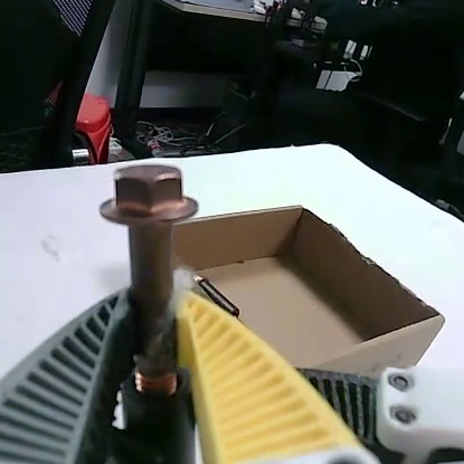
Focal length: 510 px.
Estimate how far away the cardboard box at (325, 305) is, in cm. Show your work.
Actual span ~ 15.2 cm
Edge pixels: (216, 216), (398, 365)
Span in the image = sqrt((398 - 216)**2 + (365 - 216)**2) = 235 px
Distance from the camera = focal length * actual span / span in the image = 510 * 15.2 / 235 = 33.0 cm
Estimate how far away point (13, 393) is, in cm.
9.1
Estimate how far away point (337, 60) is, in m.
1.839
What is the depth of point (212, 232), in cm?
37.6
